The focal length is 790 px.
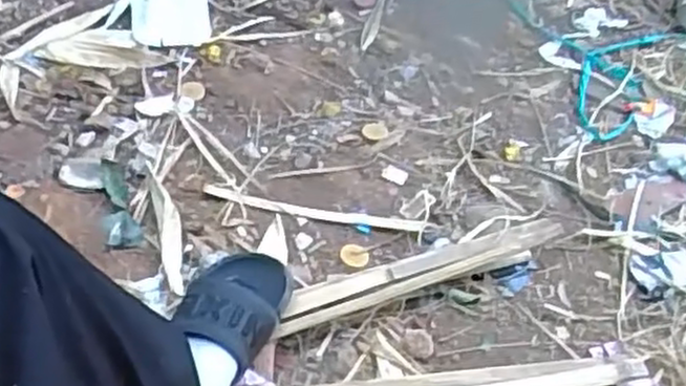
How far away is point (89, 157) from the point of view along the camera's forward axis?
3.546ft

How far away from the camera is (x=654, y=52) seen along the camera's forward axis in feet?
4.310

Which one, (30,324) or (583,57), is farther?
(583,57)

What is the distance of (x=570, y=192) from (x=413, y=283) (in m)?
0.308

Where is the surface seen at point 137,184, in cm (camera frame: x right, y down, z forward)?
(-27.7, -1.2, 105.8)

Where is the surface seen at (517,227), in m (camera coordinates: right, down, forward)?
(0.228, 0.045, 1.041)

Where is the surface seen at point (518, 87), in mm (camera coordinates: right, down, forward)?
(273, -164, 1245)

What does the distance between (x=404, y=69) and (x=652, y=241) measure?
1.477 feet

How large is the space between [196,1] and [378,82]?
1.105 feet

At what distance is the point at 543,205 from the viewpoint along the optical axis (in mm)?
1106

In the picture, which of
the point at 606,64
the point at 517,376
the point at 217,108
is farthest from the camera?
the point at 606,64

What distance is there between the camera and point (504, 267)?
102.8 centimetres

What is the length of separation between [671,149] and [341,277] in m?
0.553

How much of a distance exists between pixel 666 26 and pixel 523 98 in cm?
30.4

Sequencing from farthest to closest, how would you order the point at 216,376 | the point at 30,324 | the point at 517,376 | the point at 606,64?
the point at 606,64 > the point at 517,376 > the point at 216,376 > the point at 30,324

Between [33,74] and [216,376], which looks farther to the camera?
[33,74]

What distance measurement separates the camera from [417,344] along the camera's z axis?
37.38 inches

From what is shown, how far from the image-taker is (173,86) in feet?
3.932

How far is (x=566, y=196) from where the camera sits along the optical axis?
1122 mm

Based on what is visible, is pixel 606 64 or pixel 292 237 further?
pixel 606 64

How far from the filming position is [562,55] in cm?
130.8

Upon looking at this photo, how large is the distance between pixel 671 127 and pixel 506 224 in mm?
353

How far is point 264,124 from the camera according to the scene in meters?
1.160
